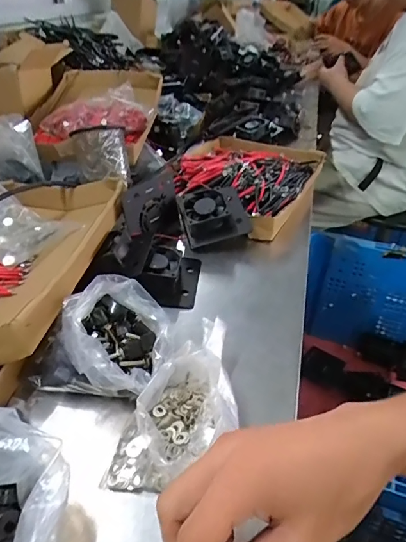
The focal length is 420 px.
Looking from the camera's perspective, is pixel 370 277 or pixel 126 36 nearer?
pixel 370 277

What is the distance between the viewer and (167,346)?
1.257 ft

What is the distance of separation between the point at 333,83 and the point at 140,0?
82.2 cm

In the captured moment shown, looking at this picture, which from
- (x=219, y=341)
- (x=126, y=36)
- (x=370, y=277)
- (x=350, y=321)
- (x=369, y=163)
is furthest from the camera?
(x=126, y=36)

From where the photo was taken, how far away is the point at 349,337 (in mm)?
1113

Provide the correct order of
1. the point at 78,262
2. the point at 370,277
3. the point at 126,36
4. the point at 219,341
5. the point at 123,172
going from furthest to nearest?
the point at 126,36
the point at 370,277
the point at 123,172
the point at 78,262
the point at 219,341

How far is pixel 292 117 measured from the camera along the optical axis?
1.15 meters

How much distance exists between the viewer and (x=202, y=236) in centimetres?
58.1

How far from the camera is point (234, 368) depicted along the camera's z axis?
41.0cm

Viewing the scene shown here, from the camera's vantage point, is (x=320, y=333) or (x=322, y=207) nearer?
(x=320, y=333)

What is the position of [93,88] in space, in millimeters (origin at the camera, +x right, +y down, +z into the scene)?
(-256, -424, 973)

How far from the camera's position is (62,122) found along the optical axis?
80.3cm

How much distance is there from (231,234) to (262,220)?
0.05 m

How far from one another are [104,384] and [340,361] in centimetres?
80.0

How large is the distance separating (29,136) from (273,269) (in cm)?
46.9

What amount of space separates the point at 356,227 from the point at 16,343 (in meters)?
1.25

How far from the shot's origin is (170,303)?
0.48 m

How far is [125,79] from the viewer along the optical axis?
94.8 cm

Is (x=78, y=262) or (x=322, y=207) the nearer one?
(x=78, y=262)

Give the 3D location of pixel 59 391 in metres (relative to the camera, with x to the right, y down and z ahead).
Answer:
(-0.131, 0.110, 0.381)

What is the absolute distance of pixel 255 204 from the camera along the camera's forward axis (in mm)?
627

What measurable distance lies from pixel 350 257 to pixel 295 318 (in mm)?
553

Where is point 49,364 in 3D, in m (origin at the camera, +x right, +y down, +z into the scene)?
(-0.137, 0.084, 0.374)
